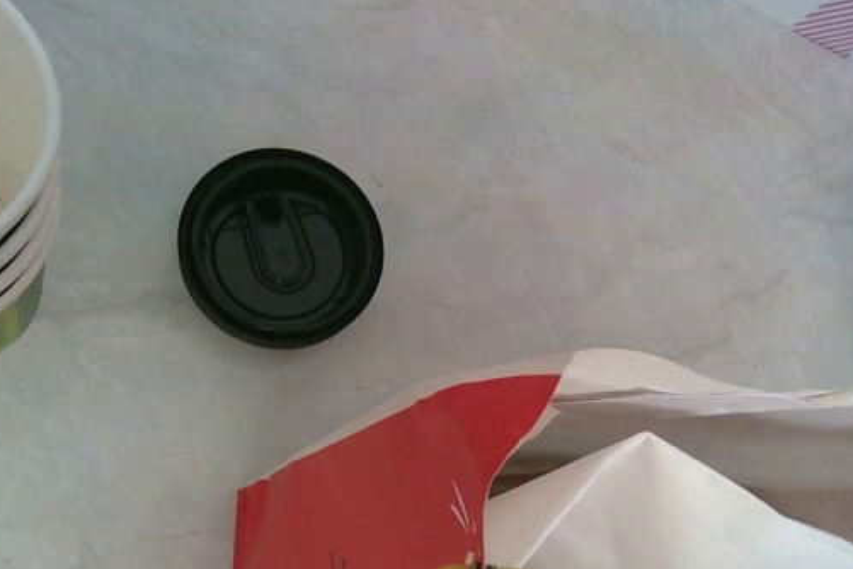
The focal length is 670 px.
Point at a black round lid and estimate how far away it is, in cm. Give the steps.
Pixel: (278, 230)
Opposite edges: (179, 247), (382, 247)
Size in pixels = 382 - 179 = 203 px
Real size ≈ 8.8 cm
Depth = focal length · real size / size in pixels = 670 · 8.8 / 203 = 29.0 cm
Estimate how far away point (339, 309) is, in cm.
31.0
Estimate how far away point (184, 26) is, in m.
0.33
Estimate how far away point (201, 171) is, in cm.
32.3
